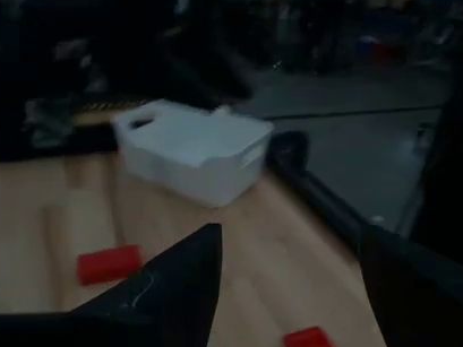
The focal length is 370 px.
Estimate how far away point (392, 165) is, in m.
2.62
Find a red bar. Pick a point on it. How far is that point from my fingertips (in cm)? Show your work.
Where the fingertips would meet: at (293, 239), depth ≈ 10.9 cm
Red bar: at (108, 265), depth ≈ 35.8 cm
Ahead = object depth - fingertip depth = 35.8 - 10.9 = 24.9 cm
Right of the fingertips ≈ -15.7 cm
Down from the fingertips ≈ 6.8 cm
Distance = sqrt(ahead^2 + right^2 + down^2) = sqrt(24.9^2 + (-15.7)^2 + 6.8^2) = 30.2 cm
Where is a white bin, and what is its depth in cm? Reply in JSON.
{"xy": [215, 136], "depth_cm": 57.8}
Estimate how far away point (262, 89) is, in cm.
380.2
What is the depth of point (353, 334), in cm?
33.5
